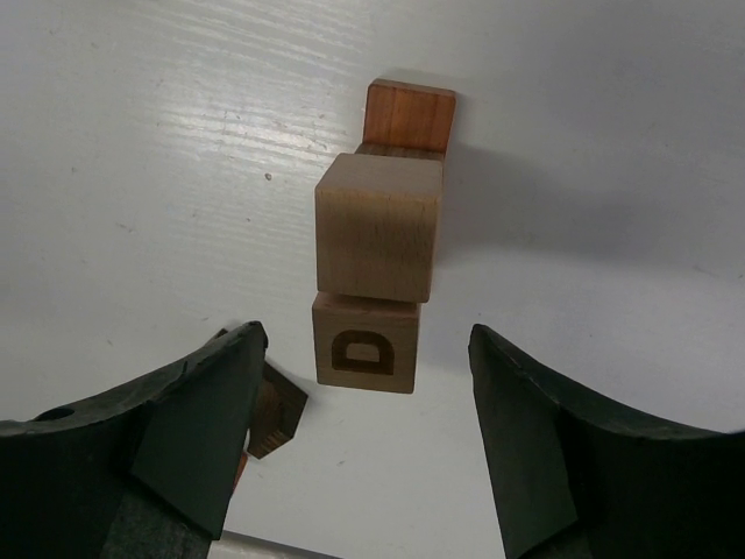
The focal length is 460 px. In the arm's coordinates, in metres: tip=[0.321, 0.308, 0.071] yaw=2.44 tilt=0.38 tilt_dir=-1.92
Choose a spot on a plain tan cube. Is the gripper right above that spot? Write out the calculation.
Plain tan cube: at (378, 227)
Spot straight below the gripper: (365, 333)
Gap right in the image ≈ 0.008 m
Gap up in the image ≈ 0.045 m
Image right, in the arm's axes = (cos(yaw), sin(yaw)) = (cos(2.44), sin(2.44)) = (-0.764, 0.645)
Image up, in the arm's axes = (-sin(yaw), cos(yaw)) = (-0.645, -0.764)
Move = gap right × image right + gap up × image up = 0.008 × (-0.764, 0.645) + 0.045 × (-0.645, -0.764) = (-0.035, -0.029) m
Target = tip + move = (0.321, 0.308) + (-0.035, -0.029) = (0.286, 0.279) m
Distance to move = √((-0.035)² + (-0.029)²) = 0.045 m
Lined up (within 0.02 m)? 0.045 ≥ 0.02, so no
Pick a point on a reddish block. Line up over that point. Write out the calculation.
Reddish block: at (408, 114)
Spot straight below the gripper: (365, 333)
Gap right in the image ≈ 0.009 m
Gap up in the image ≈ 0.061 m
Image right, in the arm's axes = (cos(yaw), sin(yaw)) = (cos(2.44), sin(2.44)) = (-0.764, 0.645)
Image up, in the arm's axes = (-sin(yaw), cos(yaw)) = (-0.645, -0.764)
Move = gap right × image right + gap up × image up = 0.009 × (-0.764, 0.645) + 0.061 × (-0.645, -0.764) = (-0.046, -0.041) m
Target = tip + move = (0.321, 0.308) + (-0.046, -0.041) = (0.275, 0.267) m
Distance to move = √((-0.046)² + (-0.041)²) = 0.062 m
Lined up before the move (within 0.02 m)? 0.062 ≥ 0.02, so no
